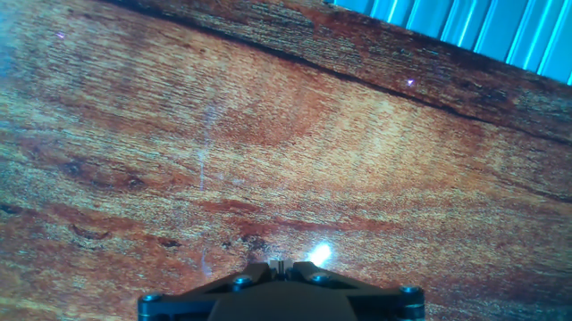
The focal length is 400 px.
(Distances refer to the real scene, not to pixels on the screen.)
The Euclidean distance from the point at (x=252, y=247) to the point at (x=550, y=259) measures 34.0 cm.
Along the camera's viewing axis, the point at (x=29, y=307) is 38.9 cm out.
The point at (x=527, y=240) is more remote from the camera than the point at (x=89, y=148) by 7.9 cm.
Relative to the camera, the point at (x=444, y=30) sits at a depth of 40.7 cm.
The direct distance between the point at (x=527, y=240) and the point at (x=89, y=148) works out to 46.9 cm.
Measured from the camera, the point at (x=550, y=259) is 46.2 cm away.
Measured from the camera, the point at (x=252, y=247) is 41.1 cm away.
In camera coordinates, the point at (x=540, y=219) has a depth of 45.2 cm.
